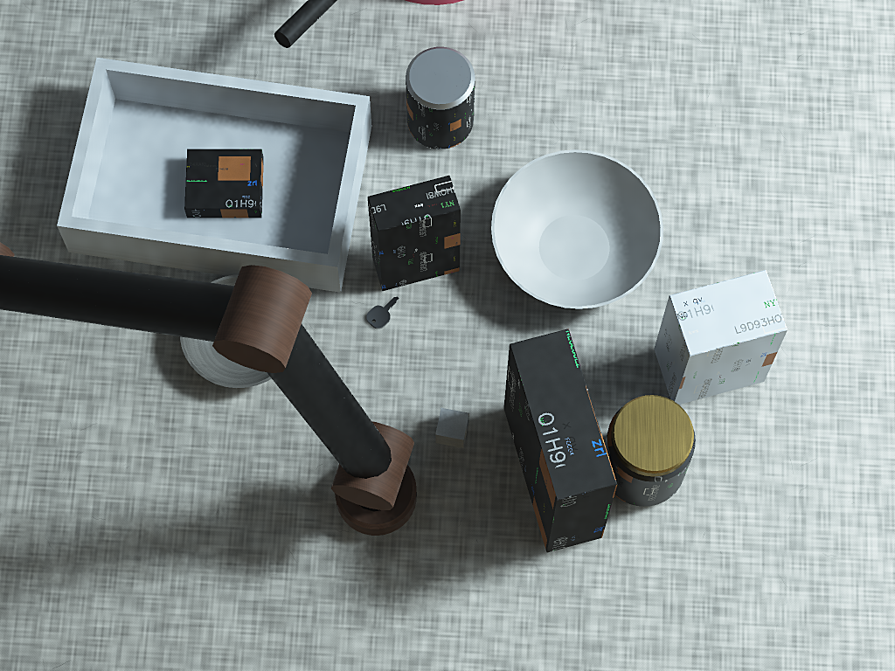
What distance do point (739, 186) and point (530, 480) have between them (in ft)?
1.386

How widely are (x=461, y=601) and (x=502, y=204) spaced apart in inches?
16.76

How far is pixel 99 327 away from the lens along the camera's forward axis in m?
2.285

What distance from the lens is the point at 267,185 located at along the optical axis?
233.8 centimetres

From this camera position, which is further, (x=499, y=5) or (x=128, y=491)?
(x=499, y=5)

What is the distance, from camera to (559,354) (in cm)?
205.7

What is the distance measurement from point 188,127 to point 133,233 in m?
0.178

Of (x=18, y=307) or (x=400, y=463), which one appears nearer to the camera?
(x=18, y=307)

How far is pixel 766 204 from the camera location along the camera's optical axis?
2.335m

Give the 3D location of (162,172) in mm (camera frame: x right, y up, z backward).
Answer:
(-314, 179, -2343)

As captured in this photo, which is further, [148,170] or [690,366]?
[148,170]

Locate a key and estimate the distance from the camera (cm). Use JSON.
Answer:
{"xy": [380, 314], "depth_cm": 228.7}

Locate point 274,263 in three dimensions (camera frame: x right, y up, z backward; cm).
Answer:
(-18.3, 7.6, -224.8)

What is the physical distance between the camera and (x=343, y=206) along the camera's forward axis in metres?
2.252

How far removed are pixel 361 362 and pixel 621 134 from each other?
1.281ft

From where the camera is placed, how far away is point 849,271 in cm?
230.9

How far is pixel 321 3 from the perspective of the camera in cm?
226.7

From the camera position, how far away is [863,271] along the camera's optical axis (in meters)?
2.309

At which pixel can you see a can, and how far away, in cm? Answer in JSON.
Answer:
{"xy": [440, 97], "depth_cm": 225.6}
